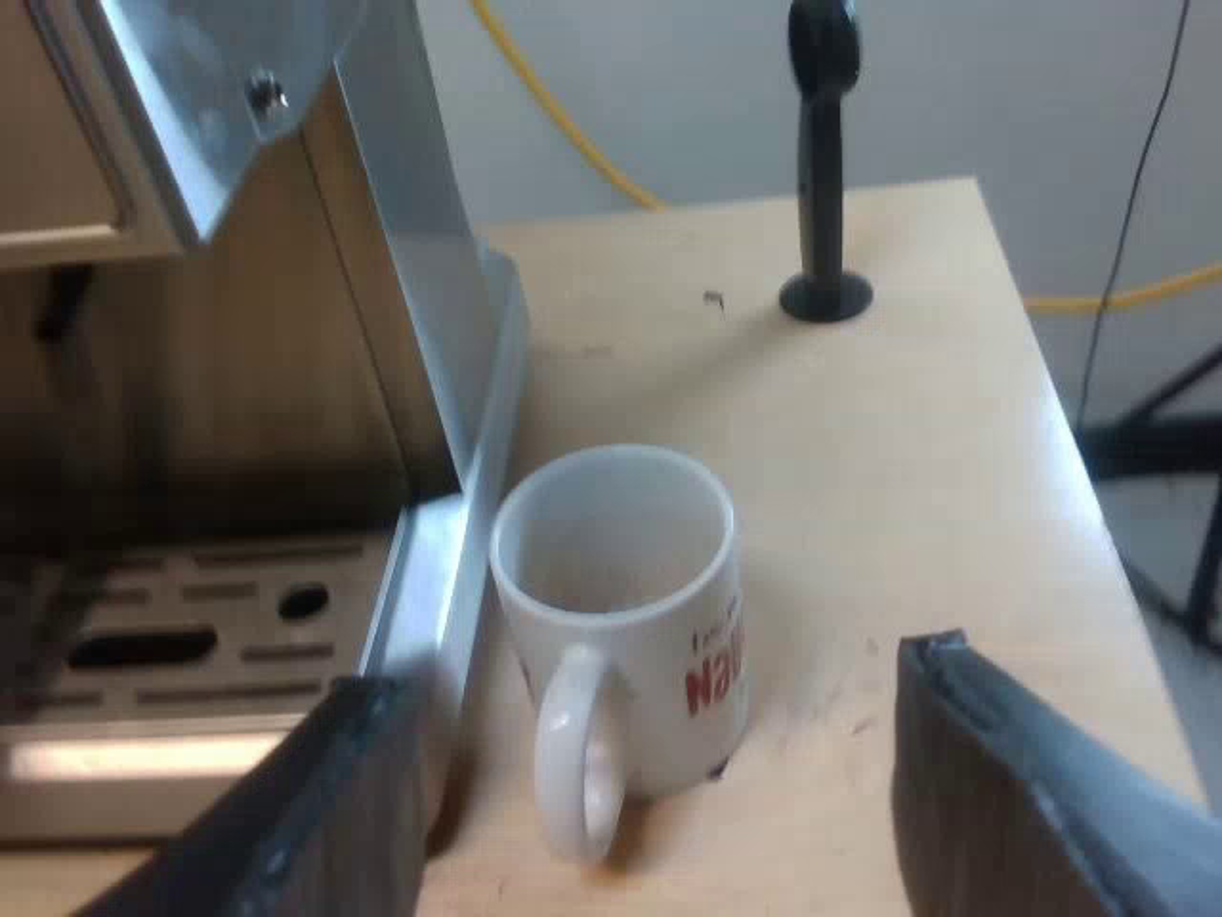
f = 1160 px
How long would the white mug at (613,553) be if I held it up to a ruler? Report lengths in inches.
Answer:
approximately 4.8 inches
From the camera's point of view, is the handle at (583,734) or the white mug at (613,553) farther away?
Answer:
the white mug
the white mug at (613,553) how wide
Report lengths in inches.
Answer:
approximately 2.9 inches
